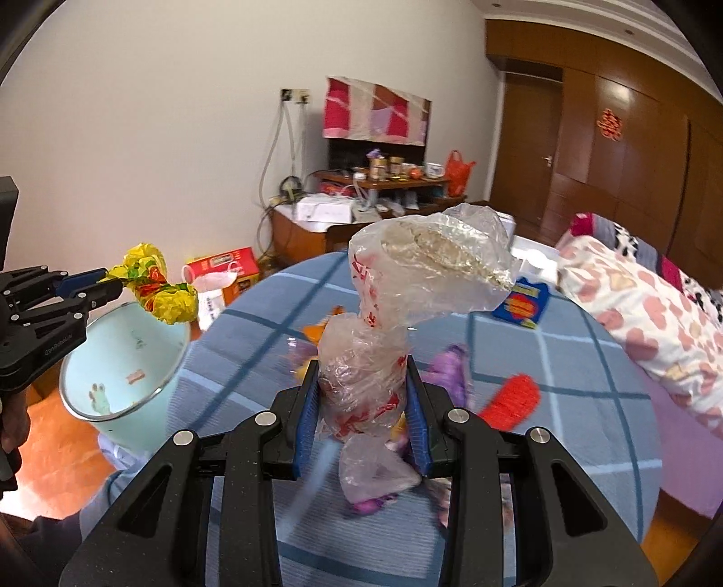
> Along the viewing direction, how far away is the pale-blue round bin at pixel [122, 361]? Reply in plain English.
It's roughly 13 inches from the lens.
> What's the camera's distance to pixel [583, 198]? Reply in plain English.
85 inches from the camera.
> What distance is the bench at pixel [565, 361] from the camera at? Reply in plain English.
Estimated at 11 inches.
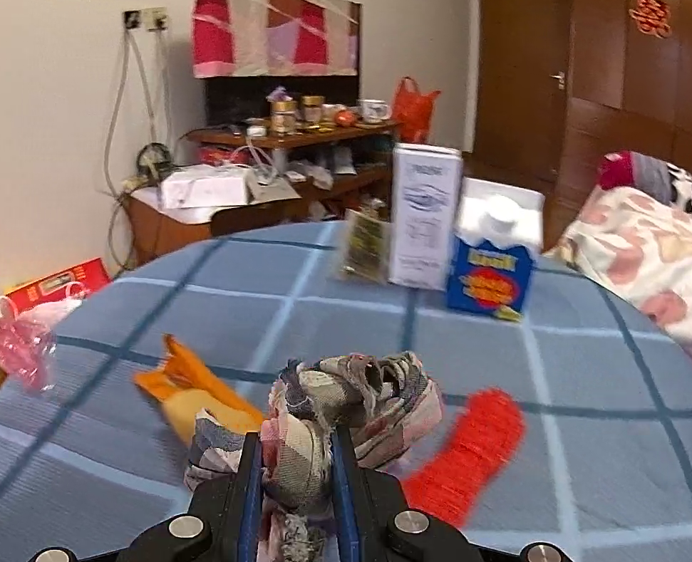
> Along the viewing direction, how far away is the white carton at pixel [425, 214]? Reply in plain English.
It's roughly 15 inches from the lens.
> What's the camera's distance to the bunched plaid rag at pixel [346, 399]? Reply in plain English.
5 inches from the camera.
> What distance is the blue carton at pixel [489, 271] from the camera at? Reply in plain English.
Estimated at 15 inches.
